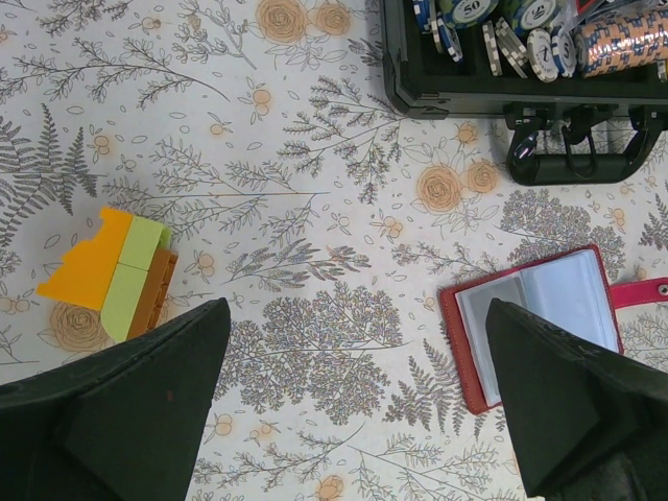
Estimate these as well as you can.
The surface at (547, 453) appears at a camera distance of 4 inches.
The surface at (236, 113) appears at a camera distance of 13 inches.
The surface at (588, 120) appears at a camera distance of 14 inches.
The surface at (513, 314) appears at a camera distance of 5 inches.
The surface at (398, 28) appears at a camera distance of 13 inches.
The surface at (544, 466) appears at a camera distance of 4 inches.
